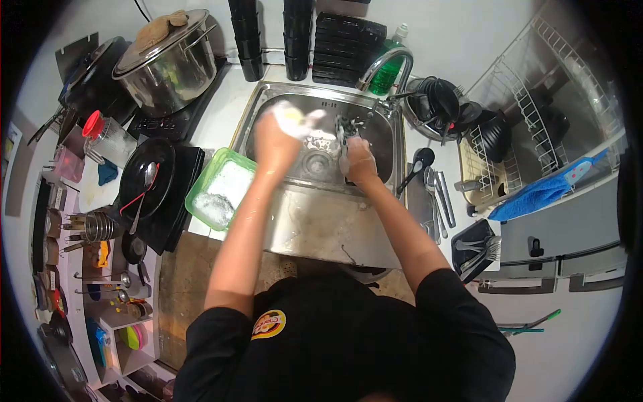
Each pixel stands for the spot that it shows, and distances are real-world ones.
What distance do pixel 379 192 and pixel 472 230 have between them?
350 mm

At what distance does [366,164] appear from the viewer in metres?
0.449

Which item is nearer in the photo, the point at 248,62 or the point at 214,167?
the point at 214,167

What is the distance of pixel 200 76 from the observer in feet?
1.462

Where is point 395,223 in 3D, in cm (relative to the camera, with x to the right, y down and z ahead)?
(14.4, 4.1, 37.0)

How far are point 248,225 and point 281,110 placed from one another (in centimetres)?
17.5

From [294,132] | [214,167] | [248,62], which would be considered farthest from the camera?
[248,62]

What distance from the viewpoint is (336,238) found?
454 millimetres

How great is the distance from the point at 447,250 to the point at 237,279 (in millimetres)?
510

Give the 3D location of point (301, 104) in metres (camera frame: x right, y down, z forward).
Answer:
(-0.072, -0.407, 0.794)

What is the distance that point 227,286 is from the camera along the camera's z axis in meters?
0.269

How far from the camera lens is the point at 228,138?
0.497 meters

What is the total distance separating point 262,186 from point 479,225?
60.8 centimetres

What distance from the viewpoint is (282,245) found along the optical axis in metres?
0.443

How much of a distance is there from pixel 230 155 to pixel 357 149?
0.980 feet

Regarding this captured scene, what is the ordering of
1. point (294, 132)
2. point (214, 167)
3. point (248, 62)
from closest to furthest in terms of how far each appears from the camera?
point (294, 132)
point (214, 167)
point (248, 62)

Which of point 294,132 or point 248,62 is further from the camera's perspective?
point 248,62

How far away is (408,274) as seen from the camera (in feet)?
1.067

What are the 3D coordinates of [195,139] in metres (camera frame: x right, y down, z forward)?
(-0.346, -0.175, 0.488)

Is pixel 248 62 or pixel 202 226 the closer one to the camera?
pixel 202 226

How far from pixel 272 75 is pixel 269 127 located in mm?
434

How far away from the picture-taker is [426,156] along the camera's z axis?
496mm

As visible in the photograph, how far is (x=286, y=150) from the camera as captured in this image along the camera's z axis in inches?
10.94
